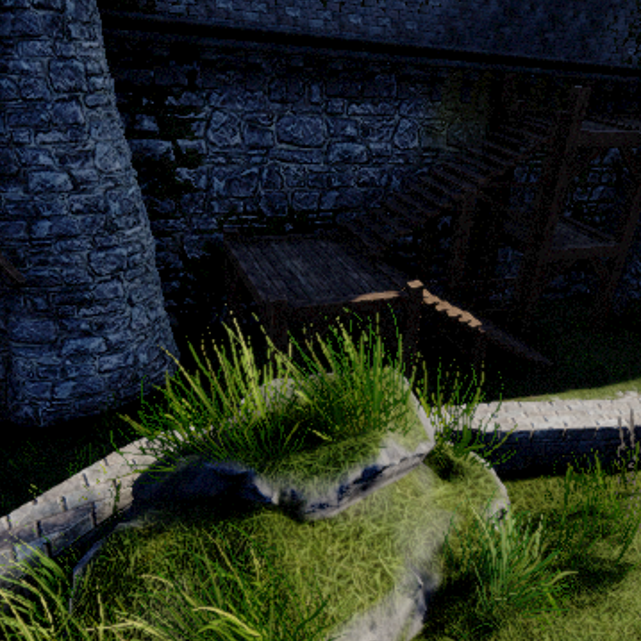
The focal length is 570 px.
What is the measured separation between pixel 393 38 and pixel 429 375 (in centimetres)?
842

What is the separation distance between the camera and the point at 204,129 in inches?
572

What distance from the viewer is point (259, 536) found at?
3501mm

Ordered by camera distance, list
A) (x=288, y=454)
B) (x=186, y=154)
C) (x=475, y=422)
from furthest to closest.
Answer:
(x=186, y=154)
(x=475, y=422)
(x=288, y=454)

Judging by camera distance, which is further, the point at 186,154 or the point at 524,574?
the point at 186,154

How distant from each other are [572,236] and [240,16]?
1068 cm

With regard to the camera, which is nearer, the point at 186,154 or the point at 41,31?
the point at 41,31

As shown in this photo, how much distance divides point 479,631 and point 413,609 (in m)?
0.47

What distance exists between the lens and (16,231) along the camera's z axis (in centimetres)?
1162

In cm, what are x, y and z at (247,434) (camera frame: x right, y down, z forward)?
(-48, 80, 395)

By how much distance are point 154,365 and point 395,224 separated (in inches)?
258

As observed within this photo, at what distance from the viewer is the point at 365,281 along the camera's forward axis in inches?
495

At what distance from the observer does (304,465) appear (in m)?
3.78

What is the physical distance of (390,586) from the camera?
134 inches

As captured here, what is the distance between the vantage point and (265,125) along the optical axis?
48.9ft

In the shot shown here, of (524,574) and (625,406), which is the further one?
(625,406)

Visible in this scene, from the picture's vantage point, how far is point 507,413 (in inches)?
231

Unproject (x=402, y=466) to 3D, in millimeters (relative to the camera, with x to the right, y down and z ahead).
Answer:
(621, 1091, 4095)

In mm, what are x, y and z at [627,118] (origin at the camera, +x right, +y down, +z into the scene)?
(9728, -6306, 17418)

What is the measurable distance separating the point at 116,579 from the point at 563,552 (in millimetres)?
3037

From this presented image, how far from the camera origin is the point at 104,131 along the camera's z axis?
38.5 feet

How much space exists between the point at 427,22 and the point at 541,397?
9799 mm

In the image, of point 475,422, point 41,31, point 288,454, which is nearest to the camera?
point 288,454
